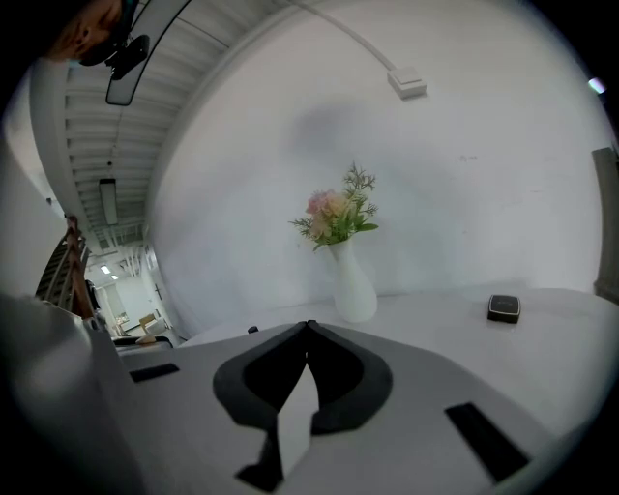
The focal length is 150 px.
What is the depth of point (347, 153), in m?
0.363
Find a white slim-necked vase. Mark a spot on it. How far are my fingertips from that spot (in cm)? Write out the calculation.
Where the fingertips would meet: pixel (299, 317), depth ≈ 10.7 cm
White slim-necked vase: pixel (353, 285), depth ≈ 30.7 cm
Forward = object depth - fingertip depth = 30.7 - 10.7 = 20.0 cm
Right of the fingertips ≈ 10.4 cm
Down from the fingertips ≈ 2.7 cm
Distance = √(forward² + right² + down²) = √(20.0² + 10.4² + 2.7²) = 22.7 cm
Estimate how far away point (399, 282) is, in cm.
37.1
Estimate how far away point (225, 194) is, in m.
0.608
